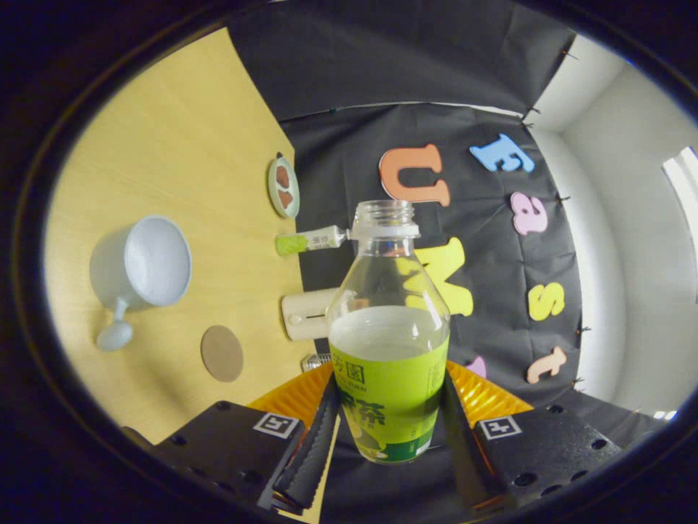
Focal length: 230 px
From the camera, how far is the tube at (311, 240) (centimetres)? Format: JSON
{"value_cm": 63.4}
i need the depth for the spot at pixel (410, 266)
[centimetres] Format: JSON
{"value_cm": 10.1}
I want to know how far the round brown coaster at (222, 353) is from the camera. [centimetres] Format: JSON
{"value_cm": 33.6}
